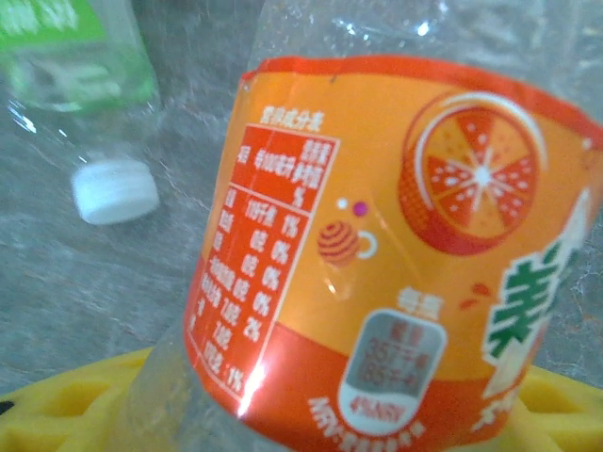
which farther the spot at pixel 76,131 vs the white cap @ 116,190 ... The spot at pixel 76,131
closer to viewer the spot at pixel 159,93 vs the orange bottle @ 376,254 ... The orange bottle @ 376,254
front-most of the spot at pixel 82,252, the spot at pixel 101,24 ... The spot at pixel 101,24
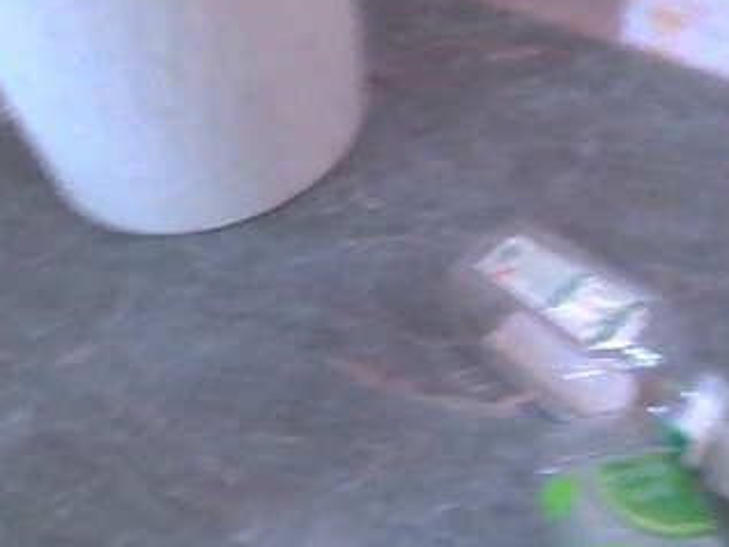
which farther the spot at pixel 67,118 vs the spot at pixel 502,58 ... The spot at pixel 502,58
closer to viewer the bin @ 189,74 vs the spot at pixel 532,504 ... The spot at pixel 532,504
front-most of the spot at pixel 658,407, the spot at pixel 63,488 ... The spot at pixel 658,407
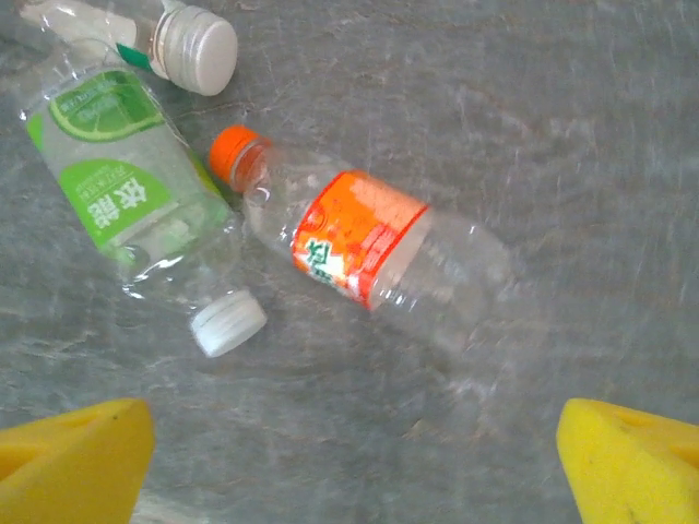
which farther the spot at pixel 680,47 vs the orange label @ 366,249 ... The spot at pixel 680,47
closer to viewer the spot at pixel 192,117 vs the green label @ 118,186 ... The green label @ 118,186
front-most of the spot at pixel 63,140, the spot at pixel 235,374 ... The spot at pixel 63,140
